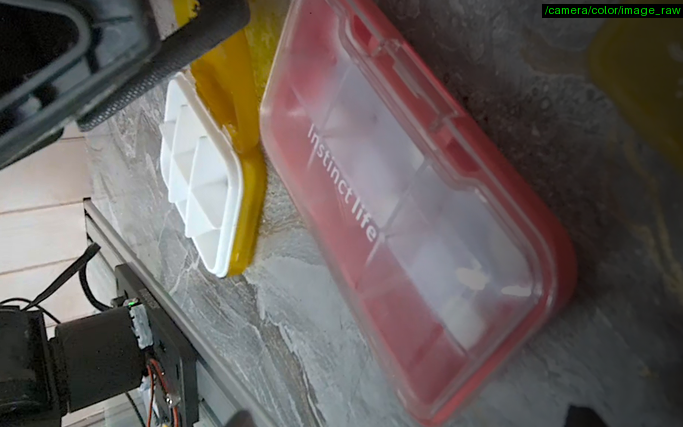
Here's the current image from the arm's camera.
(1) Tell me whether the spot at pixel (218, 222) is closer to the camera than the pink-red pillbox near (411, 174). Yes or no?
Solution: no
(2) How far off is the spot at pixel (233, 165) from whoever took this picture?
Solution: Its depth is about 23.6cm.
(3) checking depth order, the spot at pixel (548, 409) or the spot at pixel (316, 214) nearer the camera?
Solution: The spot at pixel (548, 409) is in front.
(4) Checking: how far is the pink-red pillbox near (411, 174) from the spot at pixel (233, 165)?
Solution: Straight line: 13.2cm.
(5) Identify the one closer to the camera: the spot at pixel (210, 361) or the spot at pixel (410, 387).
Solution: The spot at pixel (410, 387), it seems.
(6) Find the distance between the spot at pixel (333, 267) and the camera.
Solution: It's roughly 16.2cm from the lens.
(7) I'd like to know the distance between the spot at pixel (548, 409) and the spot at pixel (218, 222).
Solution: Close to 16.8cm.
